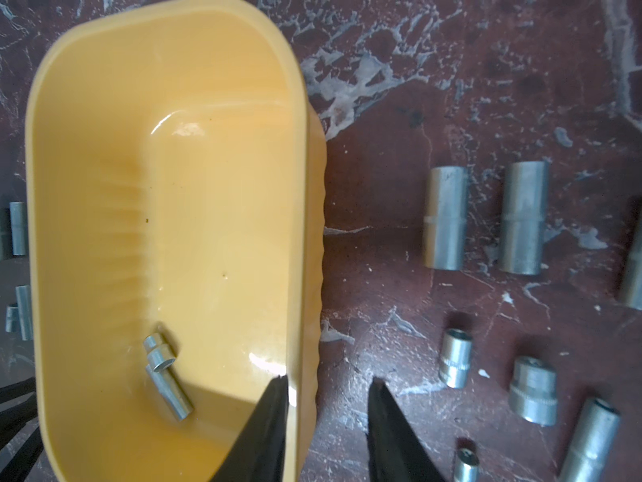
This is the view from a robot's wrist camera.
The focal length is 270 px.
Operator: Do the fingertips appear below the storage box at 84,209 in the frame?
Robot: yes
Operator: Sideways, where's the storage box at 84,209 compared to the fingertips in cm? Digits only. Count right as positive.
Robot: -15.3
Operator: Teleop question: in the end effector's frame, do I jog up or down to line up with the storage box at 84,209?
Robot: up
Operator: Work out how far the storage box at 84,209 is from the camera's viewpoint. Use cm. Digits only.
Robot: 17.0
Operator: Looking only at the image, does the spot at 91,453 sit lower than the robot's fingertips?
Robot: yes
